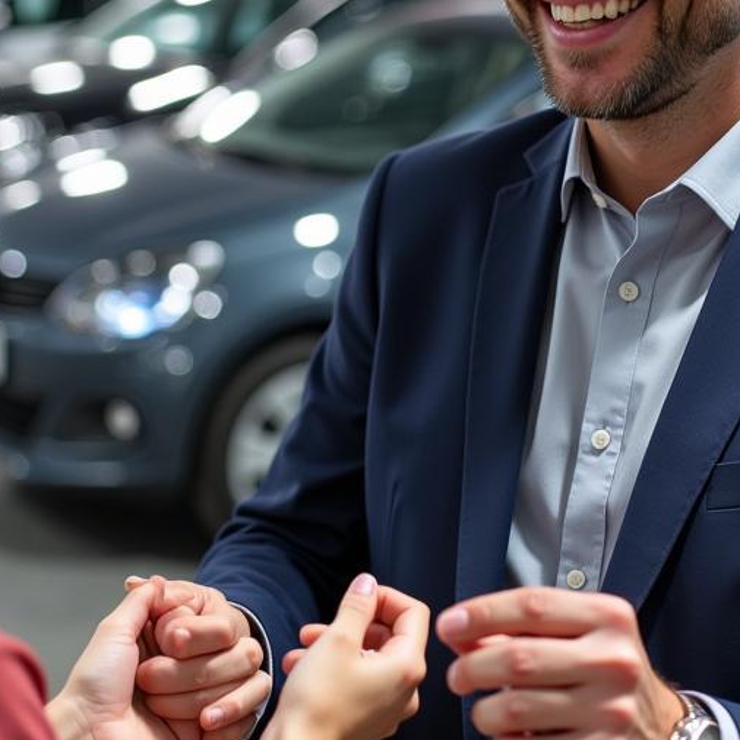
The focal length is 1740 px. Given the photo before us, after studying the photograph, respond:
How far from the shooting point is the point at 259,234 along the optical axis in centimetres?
468

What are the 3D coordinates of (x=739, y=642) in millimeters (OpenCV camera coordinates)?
(302, 222, 1465)

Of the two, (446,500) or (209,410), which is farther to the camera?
(209,410)

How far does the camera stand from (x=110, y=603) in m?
4.64

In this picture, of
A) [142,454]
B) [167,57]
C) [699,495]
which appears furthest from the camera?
[167,57]

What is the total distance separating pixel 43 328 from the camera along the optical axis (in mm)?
4676

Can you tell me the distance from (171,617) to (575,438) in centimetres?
41

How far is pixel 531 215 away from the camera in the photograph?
171 centimetres

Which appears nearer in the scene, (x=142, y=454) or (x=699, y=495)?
(x=699, y=495)

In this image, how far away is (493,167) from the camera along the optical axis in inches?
70.3

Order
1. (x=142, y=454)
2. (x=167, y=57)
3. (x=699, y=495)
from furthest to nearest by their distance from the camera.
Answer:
(x=167, y=57), (x=142, y=454), (x=699, y=495)

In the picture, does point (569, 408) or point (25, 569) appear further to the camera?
point (25, 569)

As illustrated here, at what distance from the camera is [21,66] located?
879 centimetres

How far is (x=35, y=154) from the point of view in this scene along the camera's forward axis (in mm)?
7898

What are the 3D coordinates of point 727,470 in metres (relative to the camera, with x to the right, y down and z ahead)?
(0.29, 0.08, 1.46)

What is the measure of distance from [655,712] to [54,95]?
24.1 feet

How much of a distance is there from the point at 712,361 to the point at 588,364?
0.58 ft

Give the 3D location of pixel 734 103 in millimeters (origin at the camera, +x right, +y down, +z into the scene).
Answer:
(344, -252, 1642)

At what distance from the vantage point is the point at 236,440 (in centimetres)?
474

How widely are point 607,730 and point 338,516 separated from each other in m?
0.63

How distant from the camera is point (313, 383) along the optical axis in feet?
6.13

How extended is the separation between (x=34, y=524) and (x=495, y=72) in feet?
6.33

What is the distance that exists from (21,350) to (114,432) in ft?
1.11
